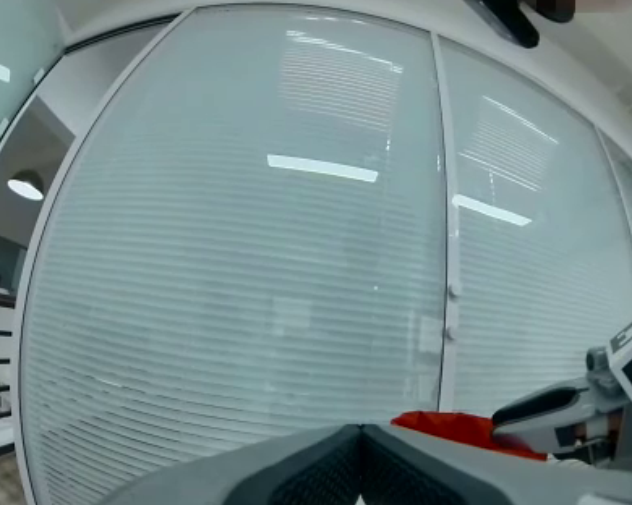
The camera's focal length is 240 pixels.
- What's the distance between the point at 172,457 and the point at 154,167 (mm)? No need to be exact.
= 652
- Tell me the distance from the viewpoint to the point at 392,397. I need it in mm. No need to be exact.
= 409
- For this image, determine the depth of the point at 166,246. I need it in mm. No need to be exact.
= 512
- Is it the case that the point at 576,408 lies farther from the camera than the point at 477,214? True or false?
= false
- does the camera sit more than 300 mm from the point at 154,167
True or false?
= true
